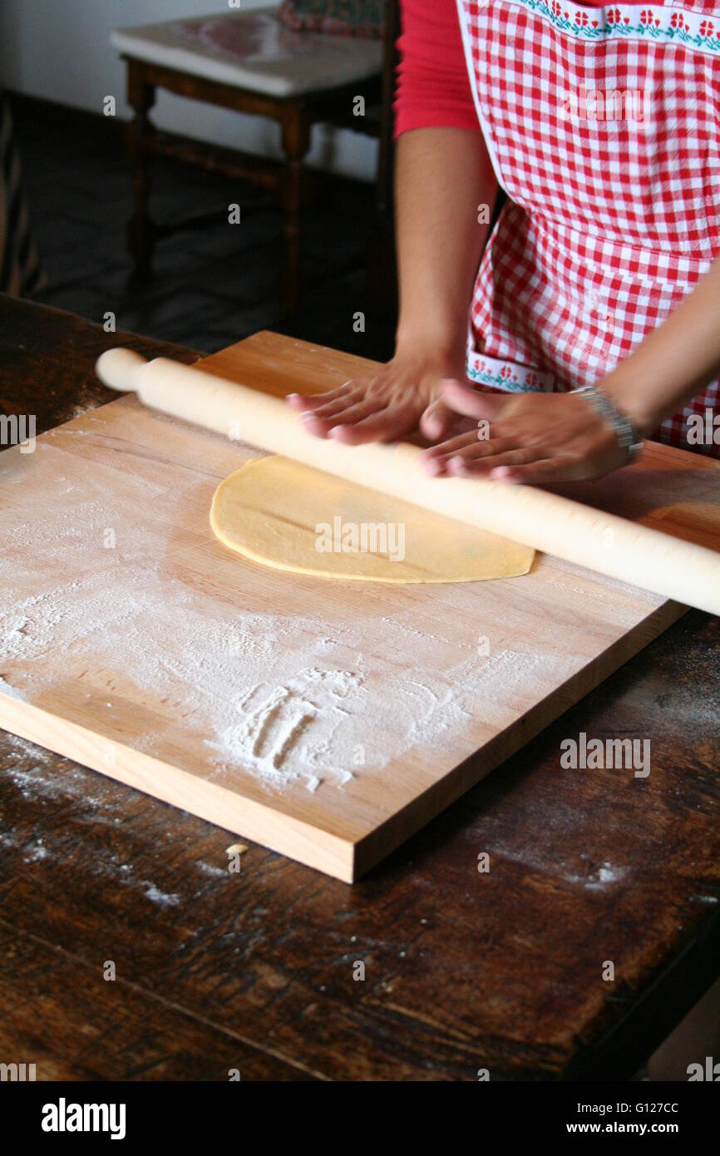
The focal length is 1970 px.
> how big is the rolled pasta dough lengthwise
about 0.25 metres
